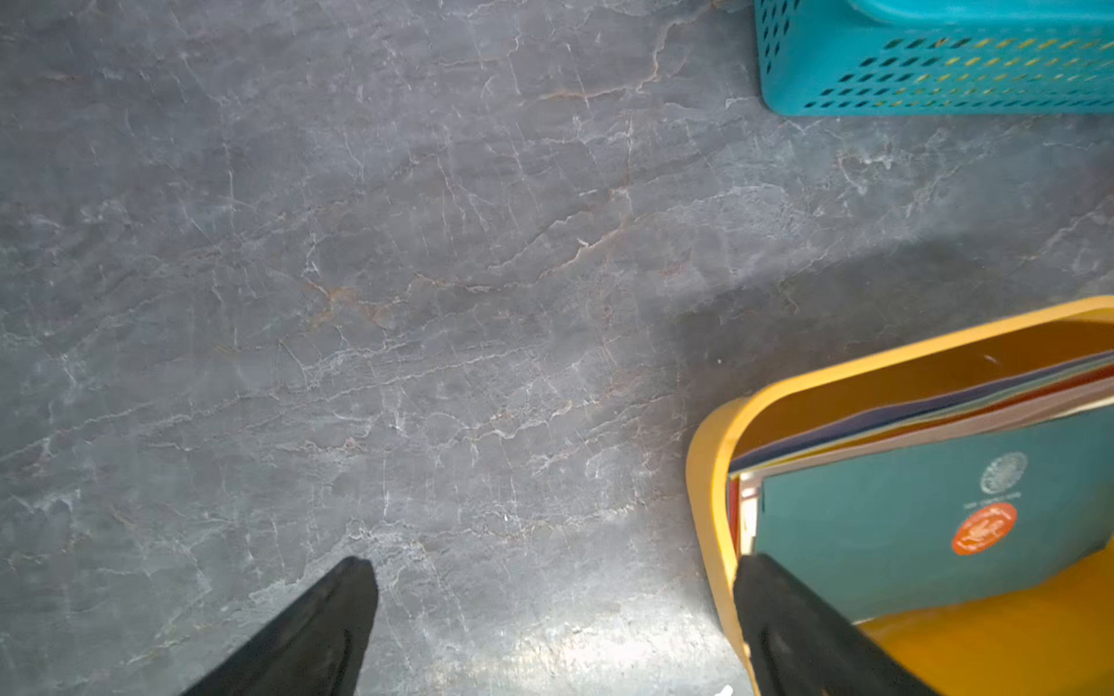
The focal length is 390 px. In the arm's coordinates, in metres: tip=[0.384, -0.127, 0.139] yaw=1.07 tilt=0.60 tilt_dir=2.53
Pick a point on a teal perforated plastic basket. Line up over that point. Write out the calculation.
Teal perforated plastic basket: at (849, 56)
Going straight down, the gripper lands at: (537, 472)
Gap right in the picture ≈ 0.147 m
Gap up in the picture ≈ 0.190 m
Picture right, in the arm's axes = (cos(yaw), sin(yaw)) = (cos(1.07), sin(1.07)) = (0.480, 0.877)
Picture up, in the arm's axes = (-sin(yaw), cos(yaw)) = (-0.877, 0.480)
Move = gap right × picture right + gap up × picture up = 0.147 × (0.480, 0.877) + 0.190 × (-0.877, 0.480) = (-0.096, 0.220) m
Goal = tip + move = (0.384, -0.127) + (-0.096, 0.220) = (0.288, 0.093) m
Distance to move = √((-0.096)² + 0.220²) = 0.240 m
Lined up already (within 0.02 m)? 0.240 ≥ 0.02, so no
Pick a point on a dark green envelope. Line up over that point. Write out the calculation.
Dark green envelope: at (860, 523)
Going straight down, the gripper lands at: (537, 472)
Gap right in the picture ≈ 0.149 m
Gap up in the picture ≈ -0.016 m
Picture right, in the arm's axes = (cos(yaw), sin(yaw)) = (cos(1.07), sin(1.07)) = (0.480, 0.877)
Picture up, in the arm's axes = (-sin(yaw), cos(yaw)) = (-0.877, 0.480)
Move = gap right × picture right + gap up × picture up = 0.149 × (0.480, 0.877) + (-0.016) × (-0.877, 0.480) = (0.086, 0.123) m
Goal = tip + move = (0.384, -0.127) + (0.086, 0.123) = (0.470, -0.004) m
Distance to move = √(0.086² + 0.123²) = 0.150 m
Lined up already (within 0.02 m)? 0.150 ≥ 0.02, so no
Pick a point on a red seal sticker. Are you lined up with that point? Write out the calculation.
Red seal sticker: at (988, 525)
Going straight down, the gripper lands at: (537, 472)
Gap right in the picture ≈ 0.217 m
Gap up in the picture ≈ -0.020 m
Picture right, in the arm's axes = (cos(yaw), sin(yaw)) = (cos(1.07), sin(1.07)) = (0.480, 0.877)
Picture up, in the arm's axes = (-sin(yaw), cos(yaw)) = (-0.877, 0.480)
Move = gap right × picture right + gap up × picture up = 0.217 × (0.480, 0.877) + (-0.020) × (-0.877, 0.480) = (0.122, 0.181) m
Goal = tip + move = (0.384, -0.127) + (0.122, 0.181) = (0.506, 0.054) m
Distance to move = √(0.122² + 0.181²) = 0.218 m
Lined up (within 0.02 m)? 0.218 ≥ 0.02, so no
